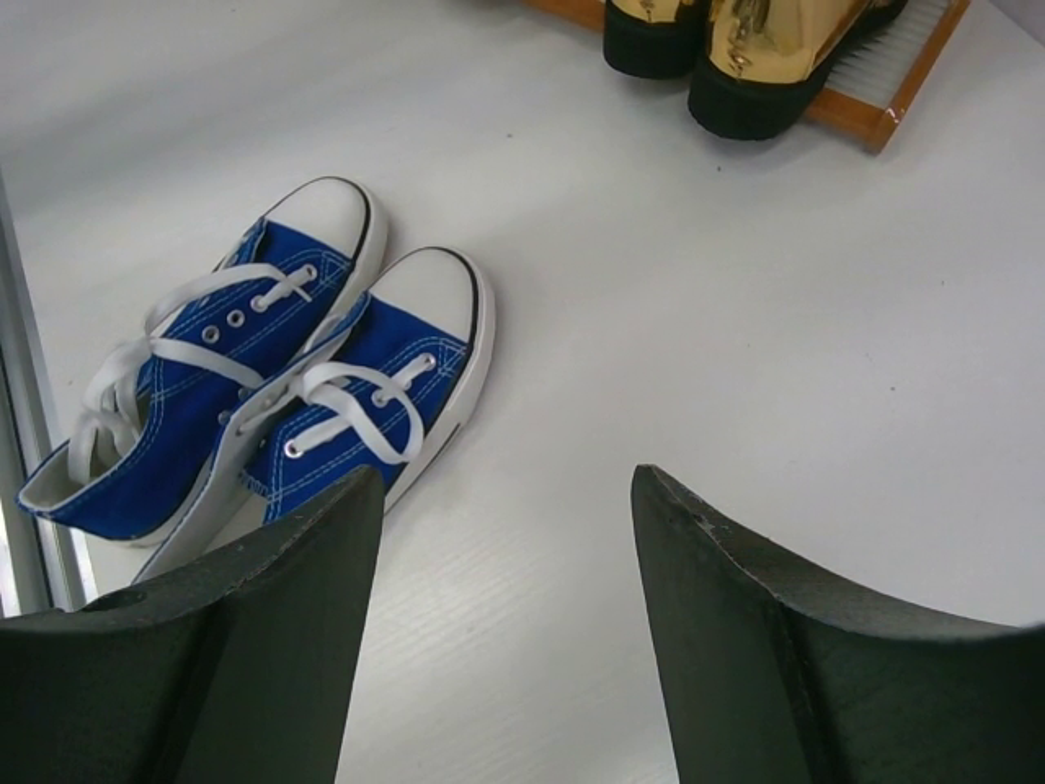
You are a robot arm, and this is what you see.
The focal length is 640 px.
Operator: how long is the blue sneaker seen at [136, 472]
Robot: 240 millimeters
